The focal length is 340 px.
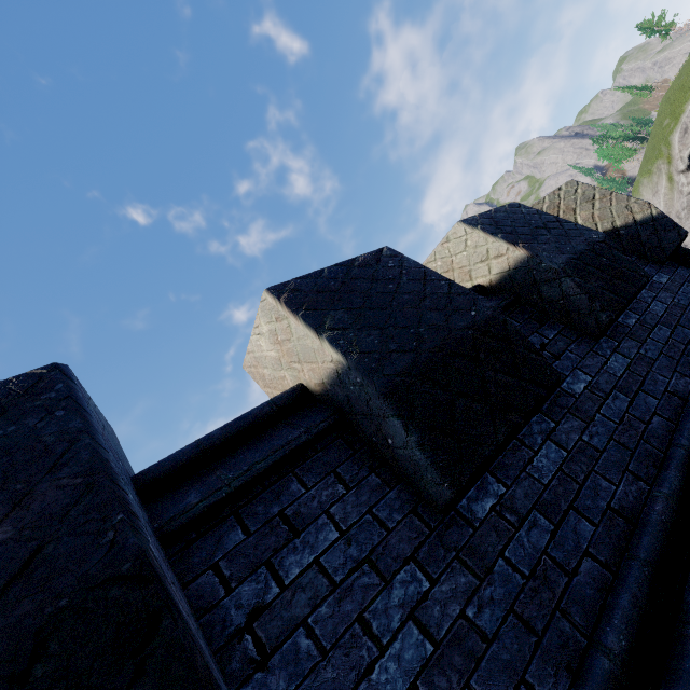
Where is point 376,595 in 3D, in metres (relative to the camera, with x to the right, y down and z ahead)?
(0.15, 1.17, 1.61)

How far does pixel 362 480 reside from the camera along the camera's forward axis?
79.6 inches

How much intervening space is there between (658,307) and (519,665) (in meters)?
4.09

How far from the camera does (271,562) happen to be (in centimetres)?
167

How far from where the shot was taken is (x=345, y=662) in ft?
4.68

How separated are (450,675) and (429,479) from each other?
771 mm

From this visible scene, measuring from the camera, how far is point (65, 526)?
4.04ft

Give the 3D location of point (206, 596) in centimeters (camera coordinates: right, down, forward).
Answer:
(-62, 113, 154)

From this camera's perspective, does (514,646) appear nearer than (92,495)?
No

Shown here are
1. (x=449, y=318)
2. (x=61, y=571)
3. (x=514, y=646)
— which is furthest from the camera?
(x=449, y=318)

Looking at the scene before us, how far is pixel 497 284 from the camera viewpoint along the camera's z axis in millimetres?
3773

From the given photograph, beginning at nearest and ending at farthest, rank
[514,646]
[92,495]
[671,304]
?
[92,495] → [514,646] → [671,304]

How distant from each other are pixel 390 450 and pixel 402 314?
92cm

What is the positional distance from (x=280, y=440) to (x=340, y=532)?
2.01 ft

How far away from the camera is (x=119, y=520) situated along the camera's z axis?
1.26 m

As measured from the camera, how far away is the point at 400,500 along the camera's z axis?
195 cm

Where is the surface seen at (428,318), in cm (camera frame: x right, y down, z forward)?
(58, -18, 239)

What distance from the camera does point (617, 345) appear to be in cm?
327

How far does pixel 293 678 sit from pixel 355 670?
25 centimetres

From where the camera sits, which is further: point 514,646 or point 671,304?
point 671,304

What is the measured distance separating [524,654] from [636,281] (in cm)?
373

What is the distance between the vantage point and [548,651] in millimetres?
1521

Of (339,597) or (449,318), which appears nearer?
(339,597)
